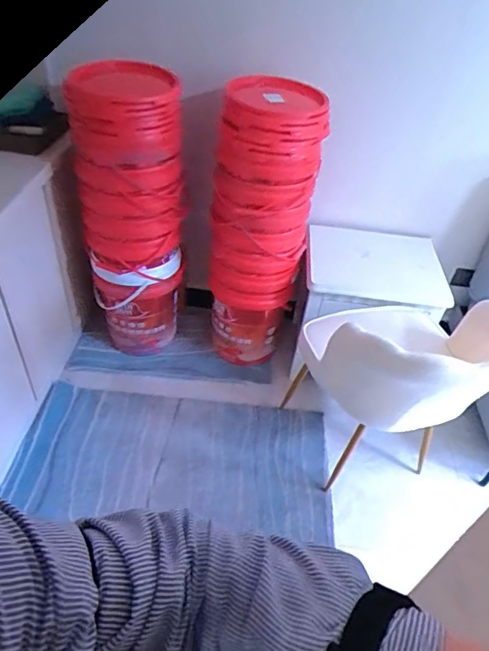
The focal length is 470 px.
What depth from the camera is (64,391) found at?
174.2 centimetres

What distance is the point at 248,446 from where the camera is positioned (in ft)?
5.197

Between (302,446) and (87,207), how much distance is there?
1.031 meters

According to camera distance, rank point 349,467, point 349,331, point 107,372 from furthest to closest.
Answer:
point 107,372
point 349,467
point 349,331

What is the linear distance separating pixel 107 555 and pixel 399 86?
4.344 feet

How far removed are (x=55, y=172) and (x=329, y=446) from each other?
4.137 feet

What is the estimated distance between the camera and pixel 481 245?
5.502 ft

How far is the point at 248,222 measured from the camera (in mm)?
1401

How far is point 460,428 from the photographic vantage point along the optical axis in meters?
1.590

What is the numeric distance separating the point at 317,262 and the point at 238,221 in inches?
14.49

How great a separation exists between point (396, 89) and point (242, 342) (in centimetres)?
94.5

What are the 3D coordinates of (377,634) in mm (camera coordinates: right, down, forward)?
(73, 169, 258)

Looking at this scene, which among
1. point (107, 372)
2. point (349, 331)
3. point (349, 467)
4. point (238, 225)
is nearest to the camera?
point (349, 331)

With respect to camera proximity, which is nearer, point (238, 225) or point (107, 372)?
point (238, 225)

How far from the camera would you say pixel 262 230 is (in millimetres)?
1426

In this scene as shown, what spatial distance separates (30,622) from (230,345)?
5.167 feet

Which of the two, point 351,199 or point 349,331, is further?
point 351,199

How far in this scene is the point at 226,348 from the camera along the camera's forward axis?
180.9cm

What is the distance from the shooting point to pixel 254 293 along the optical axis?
1.595 meters

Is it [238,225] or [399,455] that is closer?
[238,225]

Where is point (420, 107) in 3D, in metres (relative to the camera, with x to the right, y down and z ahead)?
(0.498, -0.619, 1.336)

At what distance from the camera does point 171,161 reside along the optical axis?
135.1cm

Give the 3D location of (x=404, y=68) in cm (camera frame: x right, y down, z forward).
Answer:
(39.7, -63.9, 117.1)
